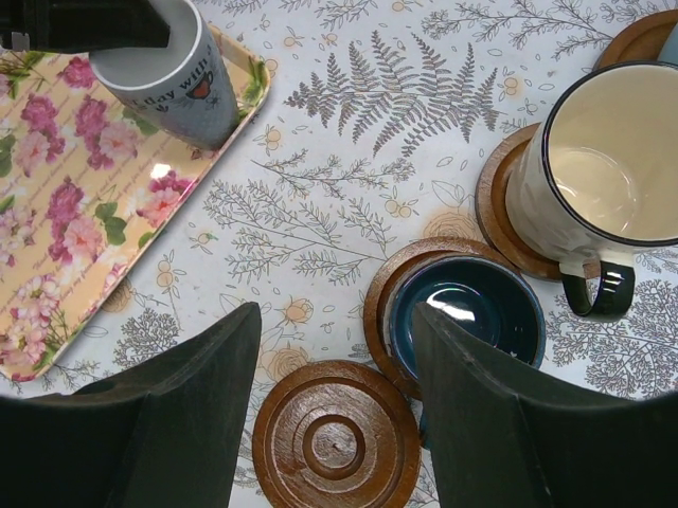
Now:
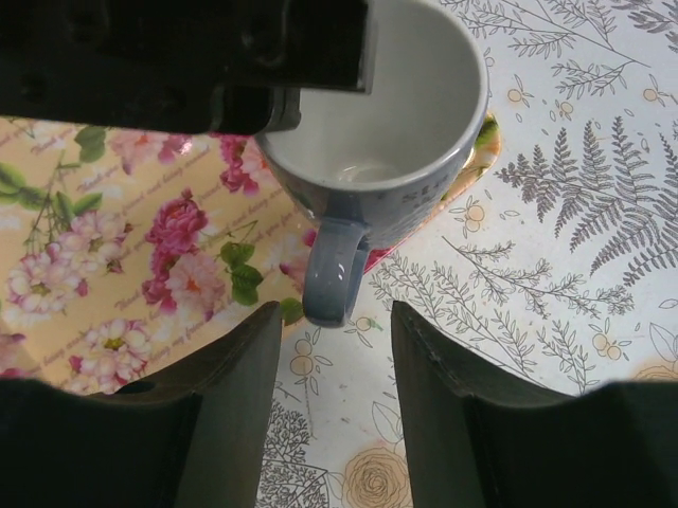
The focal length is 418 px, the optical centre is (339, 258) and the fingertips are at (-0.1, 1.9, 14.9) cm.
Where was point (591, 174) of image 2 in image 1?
[360, 80]
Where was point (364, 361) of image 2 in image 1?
[209, 265]
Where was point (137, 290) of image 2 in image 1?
[45, 253]
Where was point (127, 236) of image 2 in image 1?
[34, 218]
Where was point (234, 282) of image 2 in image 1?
[107, 230]
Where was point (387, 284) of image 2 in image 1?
[216, 205]
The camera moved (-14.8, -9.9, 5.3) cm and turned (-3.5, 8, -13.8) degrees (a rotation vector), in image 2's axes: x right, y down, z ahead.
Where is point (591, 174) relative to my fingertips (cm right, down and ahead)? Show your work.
Match in image 1: (360, 80)
Lens distortion: small
With the camera's turn undone = (360, 80) rotated by (3.5, -8, 13.8) degrees = (348, 54)
Disparity in x = 348 − 591 = -243 px
Pixels from centre = 348 − 339 = 9 px
Depth = (focal length × move right − pixels from centre × move ahead) ÷ disparity = (418 × (-14.8) − 9 × 5.3) ÷ (-243) = (-6186.4 − 47.7) ÷ (-243) = -6234.1 ÷ (-243) = 25.7 cm
Right of the camera ≈ 15.7 cm
Down from the camera ≈ -5.3 cm
Offset = (right, down, depth) − fingertips = (15.7, -5.3, 25.7) − (-0.1, 1.9, 14.9) = (15.8, -7.2, 10.8) cm
Between the fingers? no
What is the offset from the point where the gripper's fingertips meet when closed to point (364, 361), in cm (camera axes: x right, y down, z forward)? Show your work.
Match in image 1: (209, 265)
Lens distortion: small
With the camera's turn undone = (209, 265) rotated by (3.5, -8, 13.8) degrees = (147, 199)
Disparity in x = 147 − 364 = -217 px
Pixels from centre = 147 − 339 = -192 px
Depth = (focal length × move right − pixels from centre × move ahead) ÷ disparity = (418 × (-14.8) − (-192) × 5.3) ÷ (-217) = (-6186.4 − (-1017.6)) ÷ (-217) = -5168.8 ÷ (-217) = 23.8 cm
Right of the camera = (x − centre x) × depth ÷ focal length = (364 − 339) × 23.8 ÷ 418 = 1.4 cm
Down from the camera = (y − centre y) × depth ÷ focal length = (361 − 258) × 23.8 ÷ 418 = 5.9 cm
Offset = (right, down, depth) − fingertips = (1.4, 5.9, 23.8) − (-0.1, 1.9, 14.9) = (1.5, 4.0, 8.9) cm
Between the fingers? no
